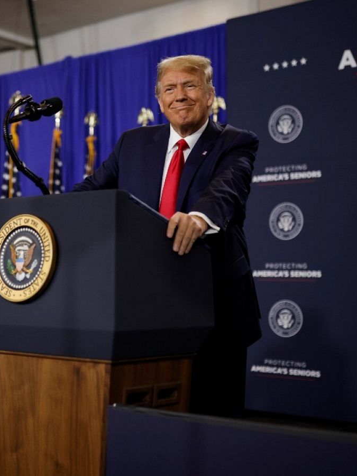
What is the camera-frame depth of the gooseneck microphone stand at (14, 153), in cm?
171.7
